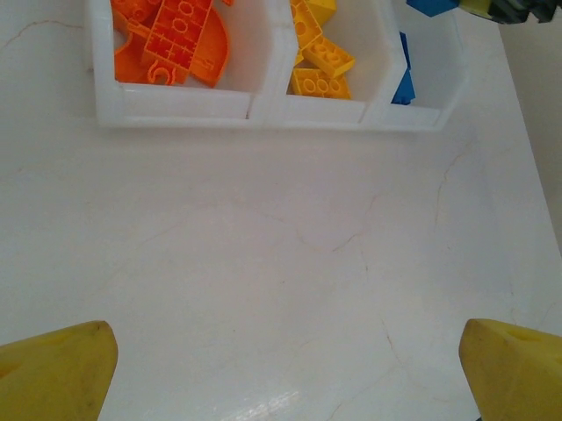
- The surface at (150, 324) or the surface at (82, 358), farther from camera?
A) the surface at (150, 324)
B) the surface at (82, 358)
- A
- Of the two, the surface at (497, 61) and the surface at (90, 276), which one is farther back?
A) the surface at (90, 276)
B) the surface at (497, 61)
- B
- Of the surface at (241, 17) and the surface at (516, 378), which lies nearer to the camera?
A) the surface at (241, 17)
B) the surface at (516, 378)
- B
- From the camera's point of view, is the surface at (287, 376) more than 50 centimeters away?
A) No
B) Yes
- A
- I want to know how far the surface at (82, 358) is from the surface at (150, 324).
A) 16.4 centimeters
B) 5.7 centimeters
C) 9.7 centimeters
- A
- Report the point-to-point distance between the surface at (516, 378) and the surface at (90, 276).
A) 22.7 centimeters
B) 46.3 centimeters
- A
